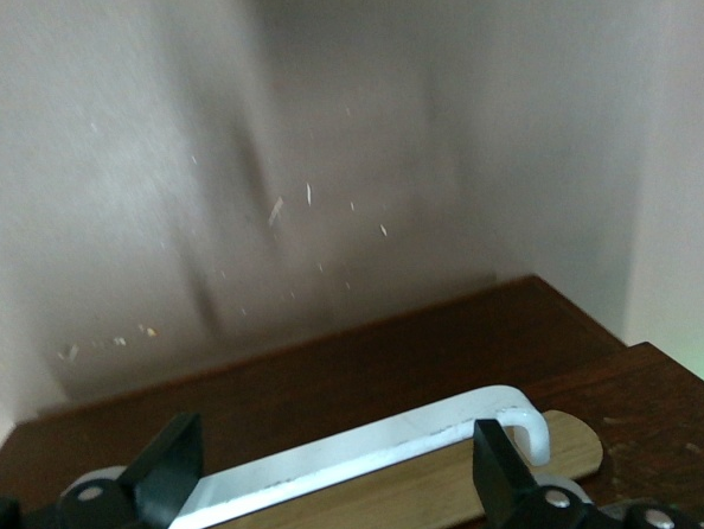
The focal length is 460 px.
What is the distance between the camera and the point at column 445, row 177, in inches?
10.7
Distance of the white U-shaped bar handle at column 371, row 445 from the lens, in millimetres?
143
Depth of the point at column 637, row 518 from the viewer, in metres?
0.094
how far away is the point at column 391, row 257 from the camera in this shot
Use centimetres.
28.6
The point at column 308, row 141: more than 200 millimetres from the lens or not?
Yep
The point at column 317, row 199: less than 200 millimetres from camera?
Nope
